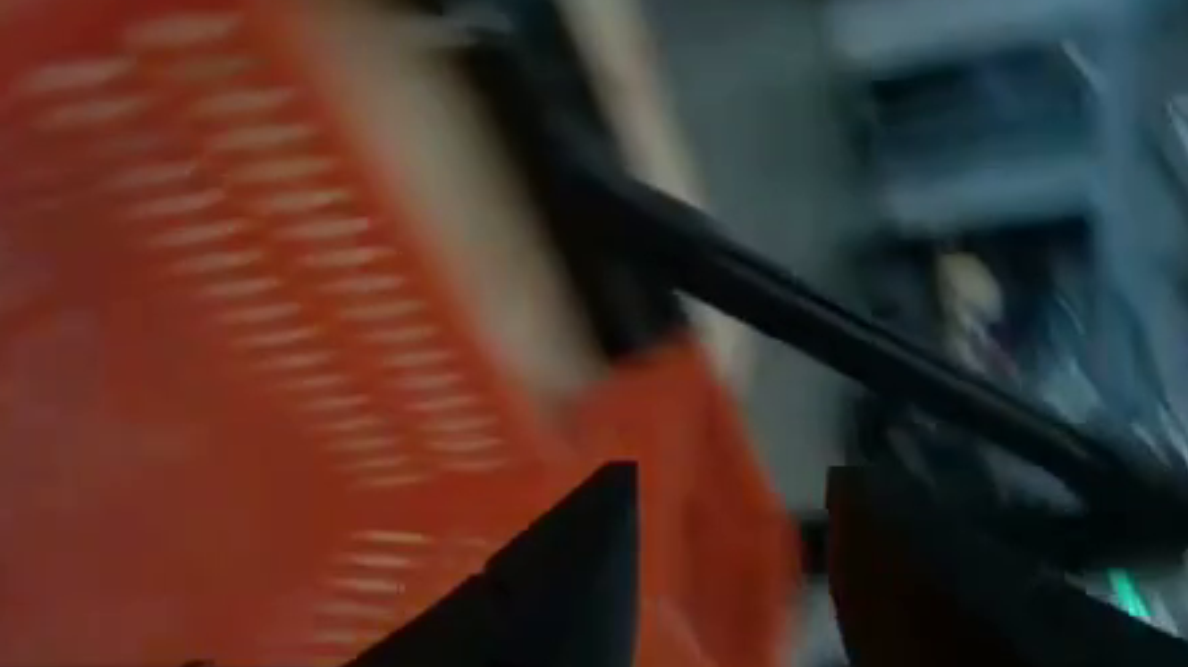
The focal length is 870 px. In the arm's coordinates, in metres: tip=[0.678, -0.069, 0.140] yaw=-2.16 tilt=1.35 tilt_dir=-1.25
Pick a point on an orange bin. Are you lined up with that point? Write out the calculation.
Orange bin: at (178, 446)
Where the gripper would land if lowered straight down: (25, 595)
Error right in the image ≈ 0.019 m
Error up in the image ≈ 0.035 m
Image right, in the arm's axes = (cos(yaw), sin(yaw)) = (cos(-2.16), sin(-2.16)) = (-0.556, -0.831)
Image up, in the arm's axes = (-sin(yaw), cos(yaw)) = (0.831, -0.556)
Move = error right × image right + error up × image up = 0.019 × (-0.556, -0.831) + 0.035 × (0.831, -0.556) = (0.019, -0.035) m
Goal = tip + move = (0.678, -0.069) + (0.019, -0.035) = (0.697, -0.104) m
Distance to move = √(0.019² + (-0.035)²) = 0.040 m
Lined up (within 0.02 m)? 0.040 ≥ 0.02, so no
